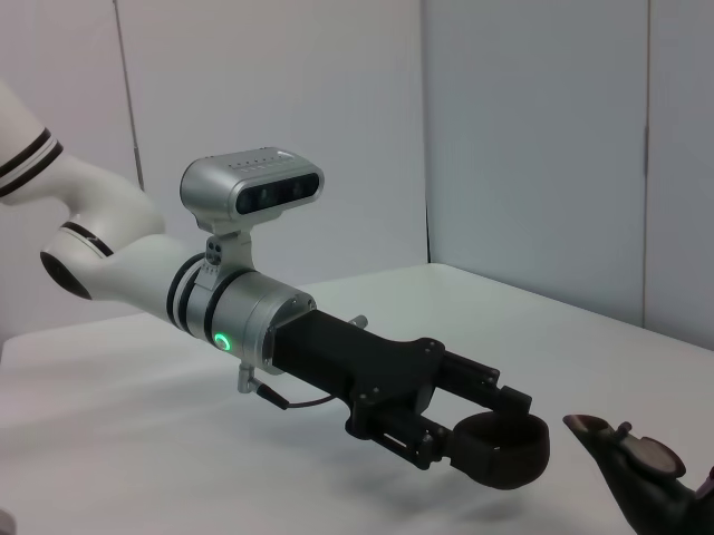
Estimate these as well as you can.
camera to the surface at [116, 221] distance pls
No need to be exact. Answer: 47 centimetres
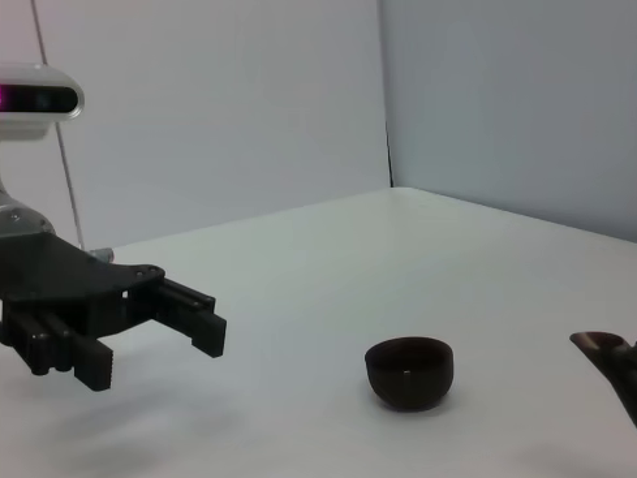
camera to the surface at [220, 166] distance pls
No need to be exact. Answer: 92 centimetres
